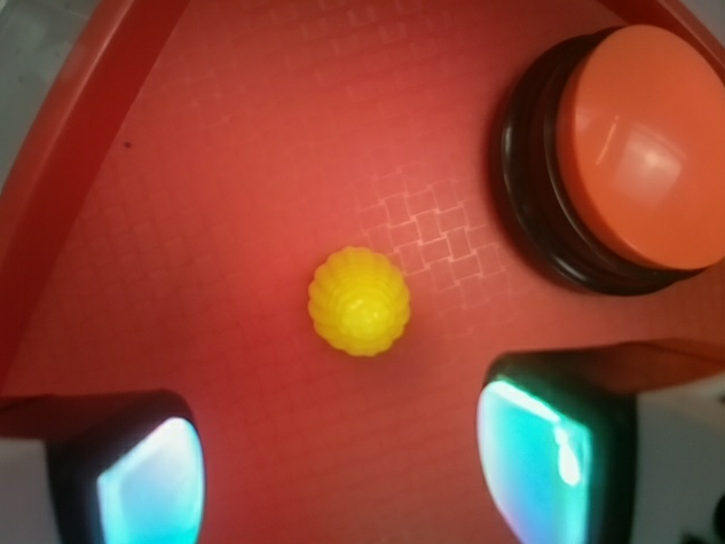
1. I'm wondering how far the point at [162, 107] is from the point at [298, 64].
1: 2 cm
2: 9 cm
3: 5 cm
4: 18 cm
3
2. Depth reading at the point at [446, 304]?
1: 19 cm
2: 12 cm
2
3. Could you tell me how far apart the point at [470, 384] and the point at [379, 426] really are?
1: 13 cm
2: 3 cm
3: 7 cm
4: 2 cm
2
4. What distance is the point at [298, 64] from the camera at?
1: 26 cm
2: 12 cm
2
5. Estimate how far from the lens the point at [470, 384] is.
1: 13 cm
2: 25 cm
1
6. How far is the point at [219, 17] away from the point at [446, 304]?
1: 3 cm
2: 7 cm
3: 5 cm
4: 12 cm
4
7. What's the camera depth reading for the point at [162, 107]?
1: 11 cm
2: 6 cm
1
